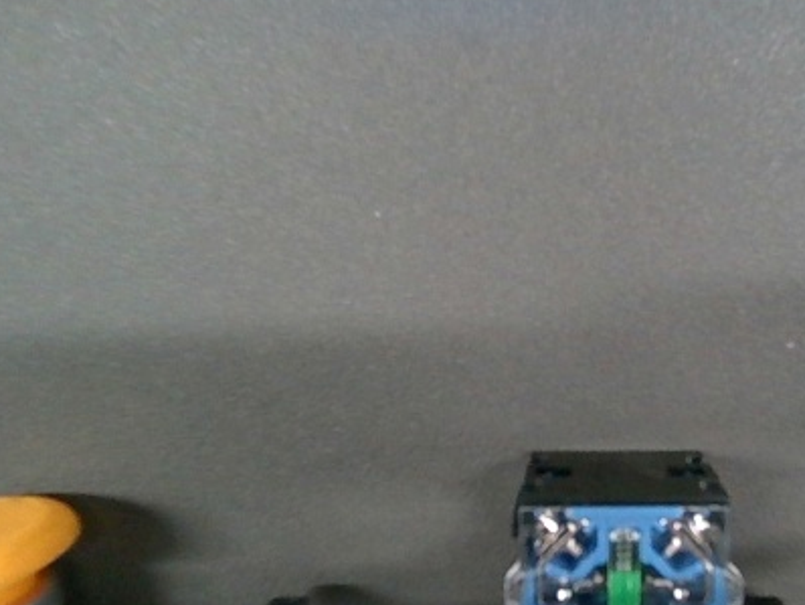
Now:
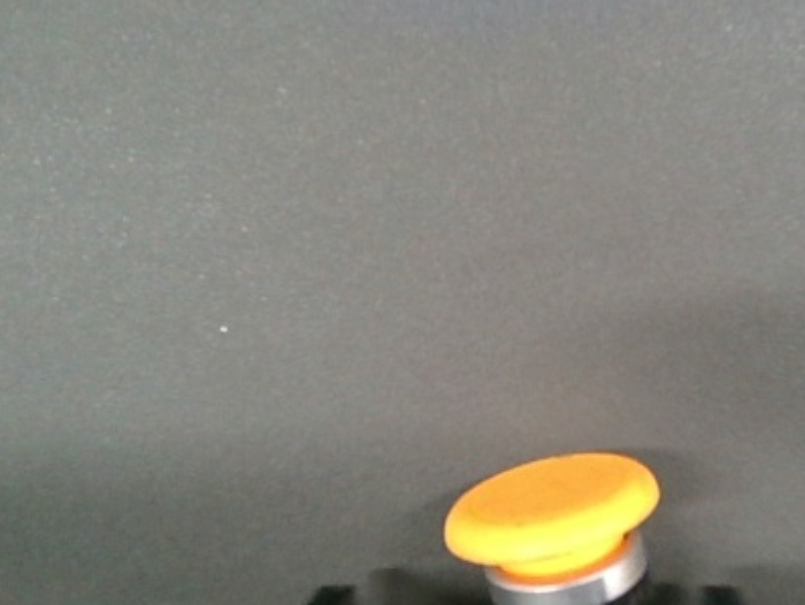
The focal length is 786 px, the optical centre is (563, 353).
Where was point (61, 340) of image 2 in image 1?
out of view
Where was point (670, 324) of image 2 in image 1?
[149, 370]
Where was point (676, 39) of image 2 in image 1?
[167, 57]
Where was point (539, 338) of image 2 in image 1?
[6, 365]
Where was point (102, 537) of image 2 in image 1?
out of view
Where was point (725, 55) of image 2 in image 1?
[221, 83]
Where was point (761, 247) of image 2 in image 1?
[252, 301]
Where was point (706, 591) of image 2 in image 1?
on the gripper
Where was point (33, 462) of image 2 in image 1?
out of view
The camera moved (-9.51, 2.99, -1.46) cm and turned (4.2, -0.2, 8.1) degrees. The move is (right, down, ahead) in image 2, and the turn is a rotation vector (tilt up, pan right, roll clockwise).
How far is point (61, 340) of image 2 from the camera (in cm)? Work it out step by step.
In image 1: out of view, so can't triangulate
Depth ≈ 15.4 cm
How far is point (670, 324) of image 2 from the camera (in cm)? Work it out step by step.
In image 1: (149, 370)
Lens distortion: small
With the camera's turn undone = (149, 370) rotated by (-4.2, 0.2, -8.1) degrees = (160, 486)
Parallax in x = 160 - 670 = -510 px
Pixels from centre = 160 - 563 = -403 px
Depth = (focal length · move right - pixels from centre · move ahead) / parallax = (786 · (-9.51) - (-403) · (-1.46)) / (-510) = (-7474.86 - 588.38) / (-510) = -8063.24 / (-510) = 15.8 cm
